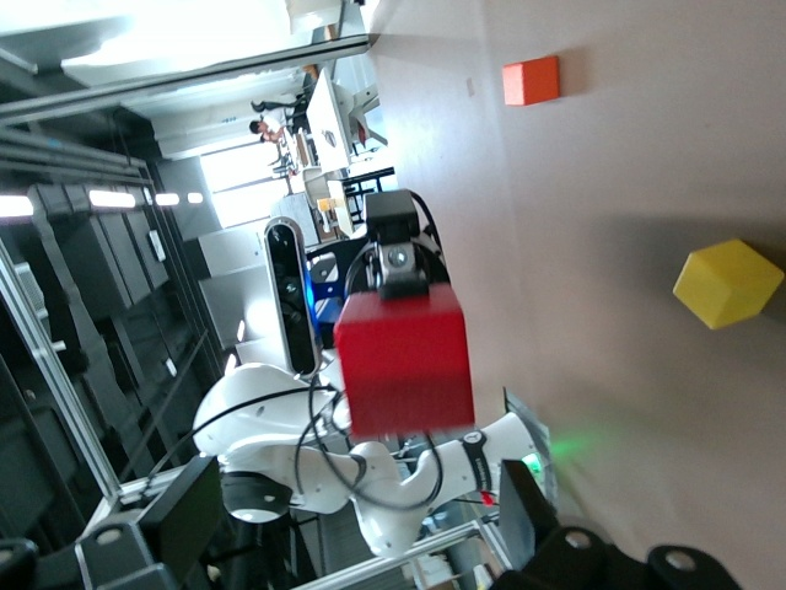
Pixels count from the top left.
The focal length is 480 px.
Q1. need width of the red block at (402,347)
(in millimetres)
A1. The true width of the red block at (402,347) is 61 millimetres.

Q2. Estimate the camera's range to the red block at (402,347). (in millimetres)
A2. The image puts the red block at (402,347) at a depth of 228 millimetres.

